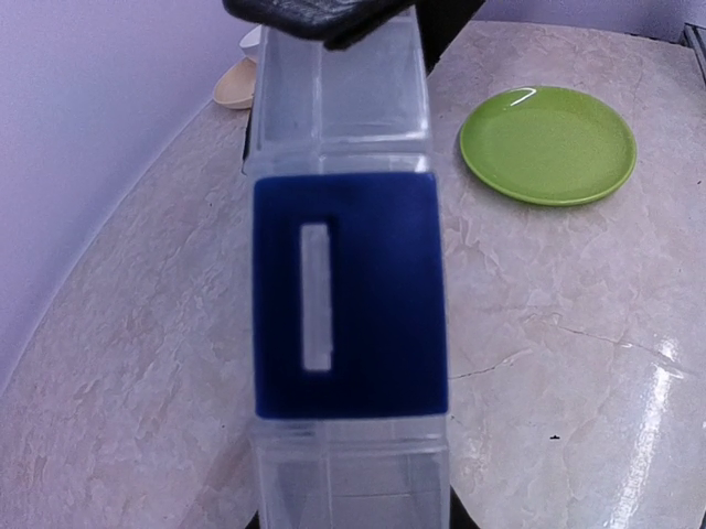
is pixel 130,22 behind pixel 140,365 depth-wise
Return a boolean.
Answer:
true
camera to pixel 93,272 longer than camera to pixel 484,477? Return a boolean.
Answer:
true
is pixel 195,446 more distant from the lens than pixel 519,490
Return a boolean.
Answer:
true
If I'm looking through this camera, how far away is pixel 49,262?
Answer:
I'd estimate 17.9 inches.
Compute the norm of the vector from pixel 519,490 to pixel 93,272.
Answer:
Close to 20.2 inches.
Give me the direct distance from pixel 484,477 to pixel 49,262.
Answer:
Estimated: 23.7 inches.
